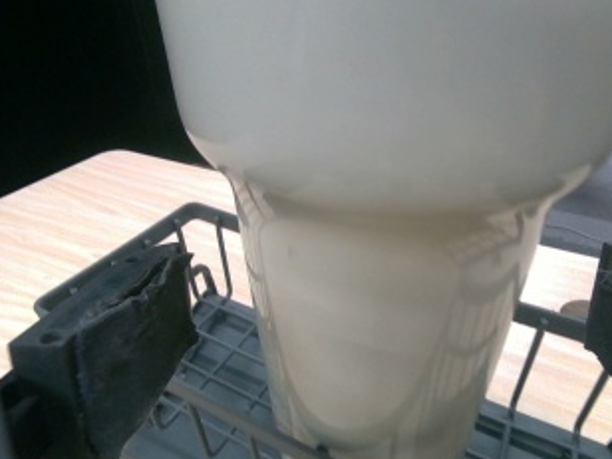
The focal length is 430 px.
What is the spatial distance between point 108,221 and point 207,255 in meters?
0.118

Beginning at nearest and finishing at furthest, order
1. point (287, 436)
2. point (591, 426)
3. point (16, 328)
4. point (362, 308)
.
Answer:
point (362, 308) < point (287, 436) < point (591, 426) < point (16, 328)

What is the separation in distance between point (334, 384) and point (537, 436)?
0.446 feet

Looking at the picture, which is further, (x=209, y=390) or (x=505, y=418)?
(x=209, y=390)

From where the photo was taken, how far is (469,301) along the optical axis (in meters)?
0.092

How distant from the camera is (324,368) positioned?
0.108 meters

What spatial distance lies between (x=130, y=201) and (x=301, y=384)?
383 millimetres

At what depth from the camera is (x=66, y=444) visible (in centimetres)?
6.5

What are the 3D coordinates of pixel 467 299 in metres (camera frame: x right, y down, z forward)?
(0.035, 0.015, 0.091)

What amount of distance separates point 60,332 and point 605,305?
3.69 inches

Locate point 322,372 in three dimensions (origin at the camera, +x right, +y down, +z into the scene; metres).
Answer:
(0.005, 0.036, 0.109)

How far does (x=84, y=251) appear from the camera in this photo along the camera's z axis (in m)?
0.385

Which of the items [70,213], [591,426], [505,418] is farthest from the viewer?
[70,213]

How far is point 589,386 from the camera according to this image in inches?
9.78

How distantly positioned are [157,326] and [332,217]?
0.120ft

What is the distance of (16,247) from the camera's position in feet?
1.295

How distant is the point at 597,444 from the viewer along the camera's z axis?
0.182m

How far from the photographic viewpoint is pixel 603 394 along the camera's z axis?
0.801 feet

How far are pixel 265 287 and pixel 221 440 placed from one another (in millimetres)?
147

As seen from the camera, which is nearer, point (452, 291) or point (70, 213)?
point (452, 291)

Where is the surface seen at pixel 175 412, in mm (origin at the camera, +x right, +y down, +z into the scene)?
(-66, 94, 229)

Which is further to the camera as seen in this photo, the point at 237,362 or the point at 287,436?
the point at 237,362

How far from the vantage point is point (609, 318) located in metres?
0.078
